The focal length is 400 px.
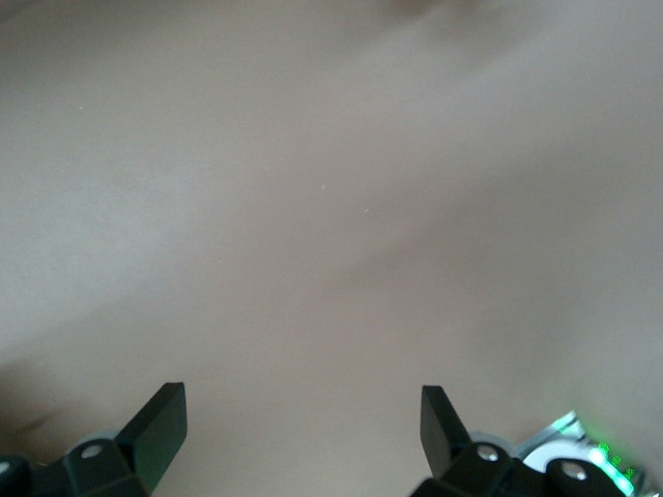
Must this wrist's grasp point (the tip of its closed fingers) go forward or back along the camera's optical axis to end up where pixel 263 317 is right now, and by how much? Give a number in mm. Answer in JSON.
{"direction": "forward", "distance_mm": 405}

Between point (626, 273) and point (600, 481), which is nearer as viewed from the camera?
point (600, 481)

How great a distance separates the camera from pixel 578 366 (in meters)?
0.64

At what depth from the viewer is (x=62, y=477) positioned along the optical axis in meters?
0.10

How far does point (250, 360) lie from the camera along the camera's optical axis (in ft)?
1.89

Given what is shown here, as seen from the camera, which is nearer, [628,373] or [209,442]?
[209,442]

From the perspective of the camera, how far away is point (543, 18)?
0.55 metres

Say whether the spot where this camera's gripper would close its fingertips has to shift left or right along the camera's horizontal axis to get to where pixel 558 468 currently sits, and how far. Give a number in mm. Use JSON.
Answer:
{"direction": "right", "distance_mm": 67}

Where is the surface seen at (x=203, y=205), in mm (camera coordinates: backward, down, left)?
(-536, -60, 175)

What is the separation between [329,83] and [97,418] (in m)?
0.57

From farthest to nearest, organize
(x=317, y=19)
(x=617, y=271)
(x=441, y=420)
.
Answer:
(x=617, y=271) > (x=317, y=19) > (x=441, y=420)

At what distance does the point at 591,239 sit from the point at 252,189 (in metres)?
0.51

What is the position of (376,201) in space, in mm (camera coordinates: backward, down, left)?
(-562, -68, -59)

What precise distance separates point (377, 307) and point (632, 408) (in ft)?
1.58

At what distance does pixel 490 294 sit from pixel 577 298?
14.6cm

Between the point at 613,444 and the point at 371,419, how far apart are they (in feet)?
1.40

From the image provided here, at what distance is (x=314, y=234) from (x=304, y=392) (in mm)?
237

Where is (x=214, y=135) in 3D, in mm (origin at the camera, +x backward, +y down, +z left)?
(-524, -151, 156)

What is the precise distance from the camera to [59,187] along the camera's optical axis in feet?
1.68

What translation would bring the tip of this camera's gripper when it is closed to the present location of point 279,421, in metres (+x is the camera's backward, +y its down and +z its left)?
(-0.432, 0.197, 0.071)

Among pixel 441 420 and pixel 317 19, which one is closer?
pixel 441 420

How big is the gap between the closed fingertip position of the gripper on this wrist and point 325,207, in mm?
409

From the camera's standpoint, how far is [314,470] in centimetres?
61.5

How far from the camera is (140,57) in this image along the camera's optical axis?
19.68 inches

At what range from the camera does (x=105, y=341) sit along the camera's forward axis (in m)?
0.55

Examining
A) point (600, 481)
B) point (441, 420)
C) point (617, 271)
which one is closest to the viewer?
point (600, 481)

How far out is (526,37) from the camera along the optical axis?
1.814 feet
